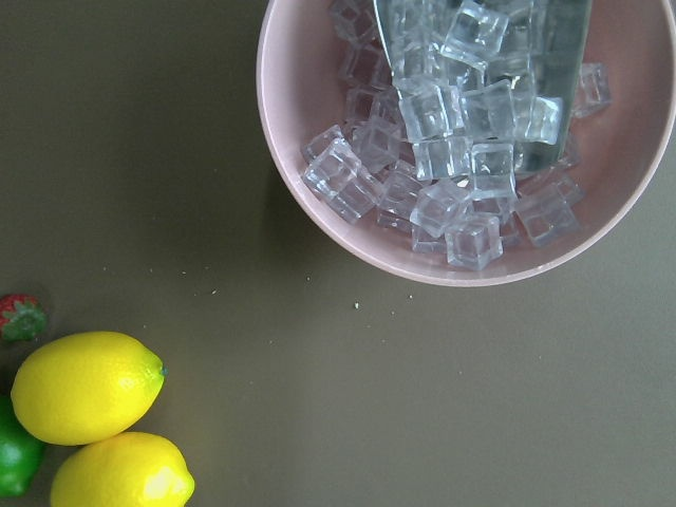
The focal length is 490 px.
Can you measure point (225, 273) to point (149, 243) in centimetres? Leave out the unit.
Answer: 5.7
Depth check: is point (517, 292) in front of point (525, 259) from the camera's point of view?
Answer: Nope
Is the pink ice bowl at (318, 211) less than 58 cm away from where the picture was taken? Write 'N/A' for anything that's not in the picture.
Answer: Yep
